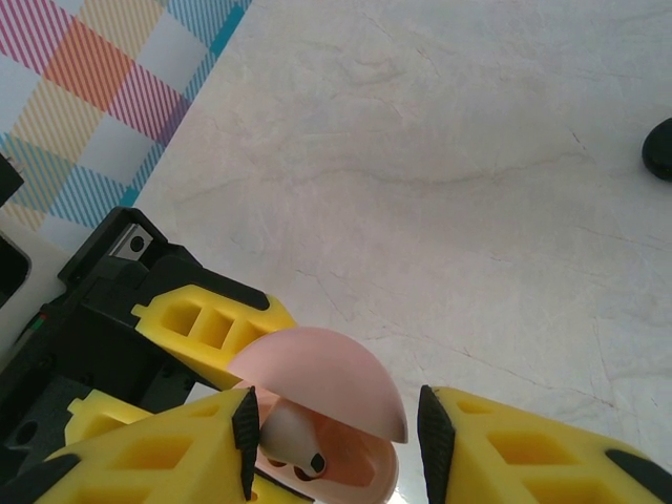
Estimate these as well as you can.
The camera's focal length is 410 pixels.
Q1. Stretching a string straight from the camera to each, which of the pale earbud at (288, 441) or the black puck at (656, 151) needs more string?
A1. the black puck

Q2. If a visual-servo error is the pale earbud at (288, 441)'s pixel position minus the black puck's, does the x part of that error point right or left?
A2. left

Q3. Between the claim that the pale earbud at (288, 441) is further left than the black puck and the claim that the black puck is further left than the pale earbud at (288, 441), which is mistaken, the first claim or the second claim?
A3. the second claim

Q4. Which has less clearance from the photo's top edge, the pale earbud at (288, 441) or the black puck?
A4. the black puck

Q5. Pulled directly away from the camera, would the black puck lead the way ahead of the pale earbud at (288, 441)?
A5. yes

